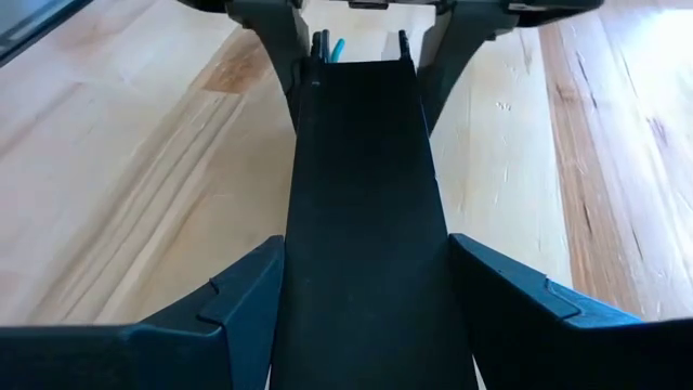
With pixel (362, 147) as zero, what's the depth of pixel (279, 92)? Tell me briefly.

Something like 10.5 cm.

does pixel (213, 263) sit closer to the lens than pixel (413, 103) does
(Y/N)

N

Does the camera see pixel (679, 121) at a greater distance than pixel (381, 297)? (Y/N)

Y

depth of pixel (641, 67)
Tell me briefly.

Its depth is about 21.8 cm.

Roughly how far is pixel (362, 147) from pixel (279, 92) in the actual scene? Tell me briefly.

roughly 12.5 cm

